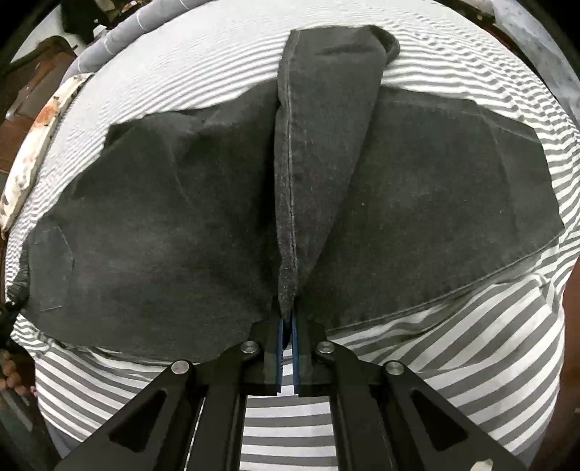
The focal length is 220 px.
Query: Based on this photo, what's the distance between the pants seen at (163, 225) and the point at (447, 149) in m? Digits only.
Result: 0.227
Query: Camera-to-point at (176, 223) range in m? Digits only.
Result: 0.140
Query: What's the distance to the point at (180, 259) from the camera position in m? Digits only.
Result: 0.137
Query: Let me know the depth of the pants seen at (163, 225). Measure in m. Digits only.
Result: 0.141
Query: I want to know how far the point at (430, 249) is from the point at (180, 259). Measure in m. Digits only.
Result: 0.169
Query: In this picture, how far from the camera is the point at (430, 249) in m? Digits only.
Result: 0.128
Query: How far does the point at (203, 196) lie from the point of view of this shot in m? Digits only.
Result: 0.136
